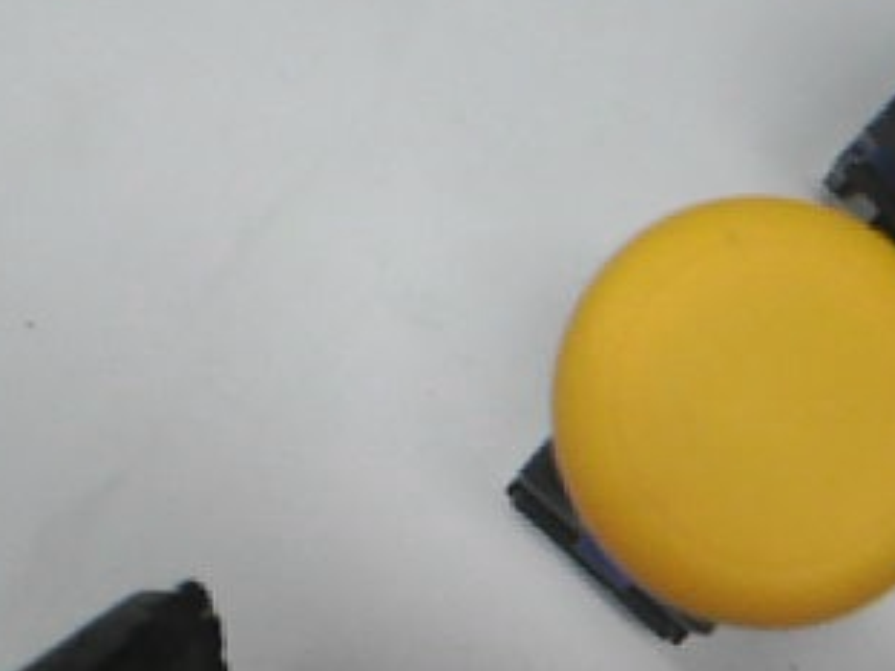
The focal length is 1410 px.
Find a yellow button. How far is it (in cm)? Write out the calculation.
Location: (761, 378)
Edge pixels: (764, 200), (764, 626)
Size in the image = 626 - 200 = 426 px
True size ~ 3.8 cm
Depth = focal length * true size / size in the image = 1410 * 3.8 / 426 = 12.6 cm
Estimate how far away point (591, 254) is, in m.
0.203
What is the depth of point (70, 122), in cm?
19.7
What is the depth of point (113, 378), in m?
0.192
